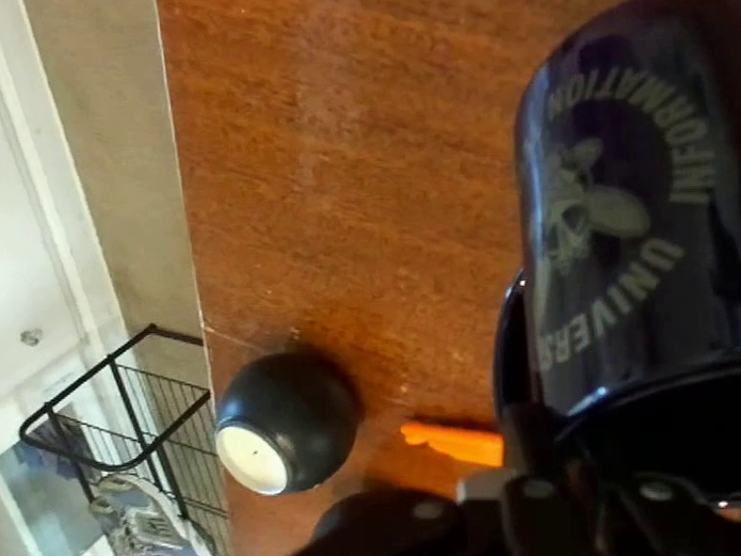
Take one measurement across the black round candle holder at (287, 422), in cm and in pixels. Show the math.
Actual span ≈ 6.7 cm
Opposite edges: (237, 372), (336, 472)
Span in the image = √((336 - 237)² + (472 - 372)²) = 141 px
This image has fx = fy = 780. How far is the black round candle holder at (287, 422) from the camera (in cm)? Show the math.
Distance = focal length · actual span / span in the image = 780 · 6.7 / 141 = 37.1 cm
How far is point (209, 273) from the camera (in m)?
0.39
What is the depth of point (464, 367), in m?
0.35
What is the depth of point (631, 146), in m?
0.16
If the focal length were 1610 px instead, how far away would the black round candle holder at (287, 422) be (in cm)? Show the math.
Distance = focal length · actual span / span in the image = 1610 · 6.7 / 141 = 76.5 cm
